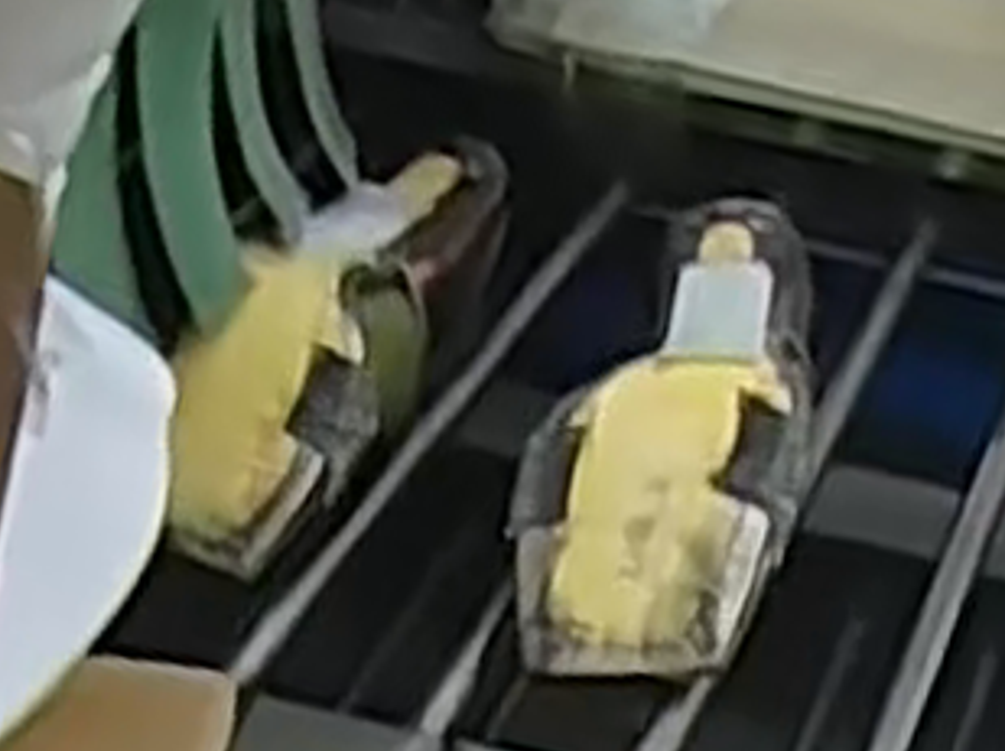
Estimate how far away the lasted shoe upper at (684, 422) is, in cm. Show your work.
Endpoints: (724, 197), (615, 678)
Actual size ≈ 16.1 cm
Apparent size = sqrt((724 - 615)^2 + (678 - 197)^2) = 493 px
Focal length ≈ 2500 px
Distance = focal length * actual size / apparent size = 2500 * 16.1 / 493 = 81.6 cm
